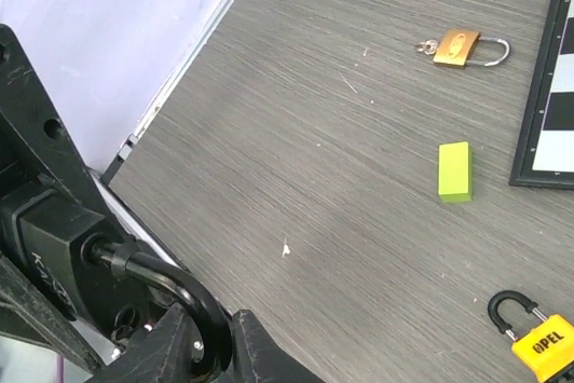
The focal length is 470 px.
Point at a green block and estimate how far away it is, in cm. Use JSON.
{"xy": [455, 172], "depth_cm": 42.5}
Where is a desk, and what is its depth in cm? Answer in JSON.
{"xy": [365, 216], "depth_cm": 48.6}
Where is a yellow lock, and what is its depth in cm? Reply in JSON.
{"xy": [554, 345], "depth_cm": 35.2}
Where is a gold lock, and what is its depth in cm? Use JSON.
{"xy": [463, 45], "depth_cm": 45.7}
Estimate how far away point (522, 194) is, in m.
0.41
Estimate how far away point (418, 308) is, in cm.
43.7
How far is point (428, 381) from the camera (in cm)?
41.8
